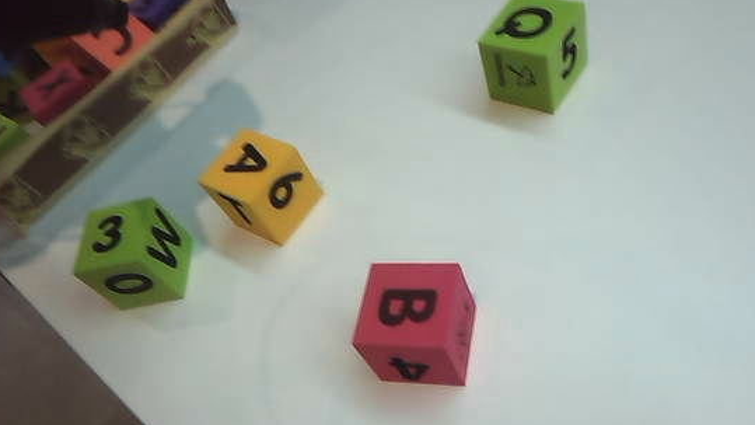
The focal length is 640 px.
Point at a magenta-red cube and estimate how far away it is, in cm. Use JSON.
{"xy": [418, 306], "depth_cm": 33.0}
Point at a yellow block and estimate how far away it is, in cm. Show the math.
Pixel: (259, 180)
Endpoints: (224, 150), (303, 218)
Apparent size = sqrt((303 - 224)**2 + (218 - 150)**2) = 104 px
Actual size ~ 6.8 cm
Distance = focal length * actual size / apparent size = 640 * 6.8 / 104 = 41.8 cm
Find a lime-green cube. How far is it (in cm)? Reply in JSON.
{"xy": [532, 48], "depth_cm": 40.2}
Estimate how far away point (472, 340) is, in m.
0.368
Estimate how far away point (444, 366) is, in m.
0.335
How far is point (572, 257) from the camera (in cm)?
37.8
